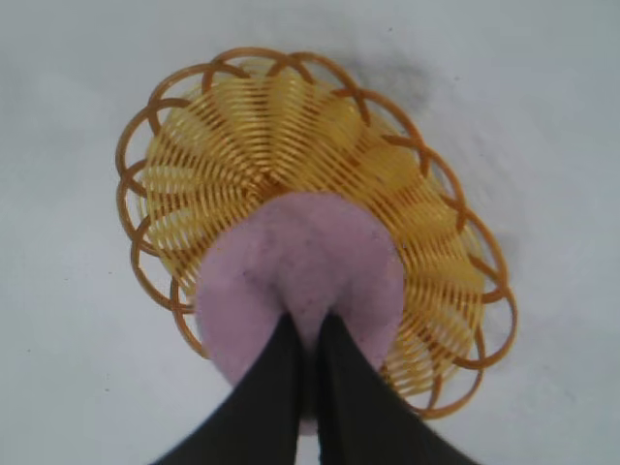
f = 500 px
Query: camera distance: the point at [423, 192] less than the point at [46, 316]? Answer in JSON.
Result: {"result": true}
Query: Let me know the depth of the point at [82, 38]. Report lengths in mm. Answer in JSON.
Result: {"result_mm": 215}
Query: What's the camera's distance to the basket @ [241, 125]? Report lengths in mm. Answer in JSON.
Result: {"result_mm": 200}
